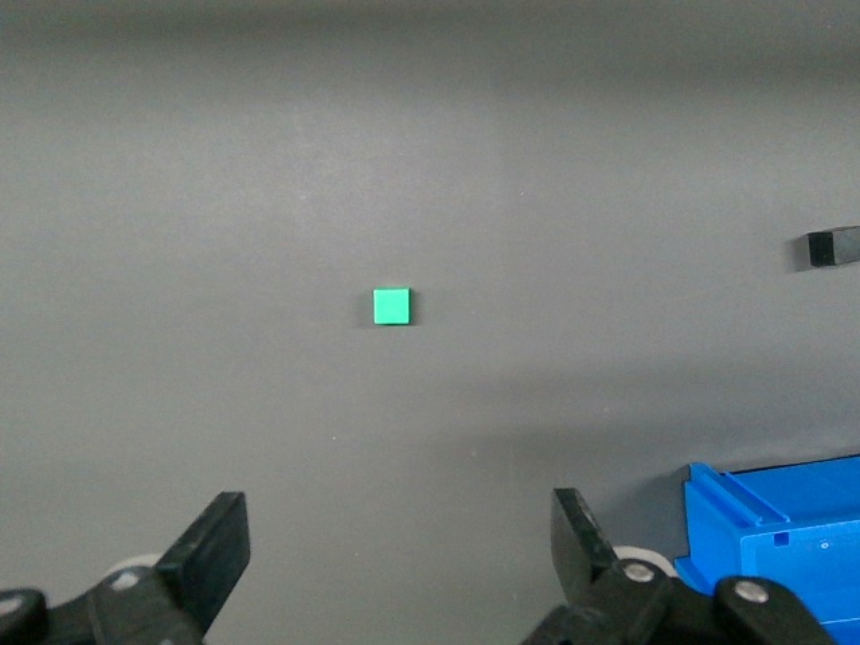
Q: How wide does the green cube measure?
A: About 0.037 m, judging by the image.
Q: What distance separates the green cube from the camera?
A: Its depth is about 0.545 m.
